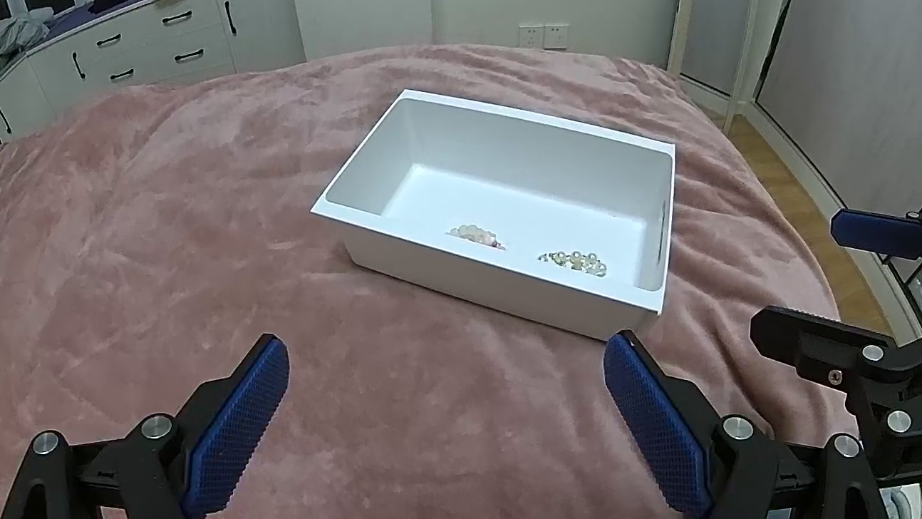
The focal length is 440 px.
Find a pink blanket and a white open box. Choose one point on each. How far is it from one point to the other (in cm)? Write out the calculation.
Pink blanket: at (118, 262), depth: about 40.9 cm
White open box: at (663, 157), depth: about 37.2 cm
Gap in the image plane: about 59.6 cm
Depth gap = 40.9 - 37.2 = 3.7 cm
Total distance = sqrt(gap in the image plane^2 + depth gap^2) = sqrt(59.6^2 + 3.7^2) = 59.7 cm
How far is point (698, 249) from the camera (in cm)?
39.3
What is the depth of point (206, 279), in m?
0.41
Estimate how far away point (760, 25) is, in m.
1.24
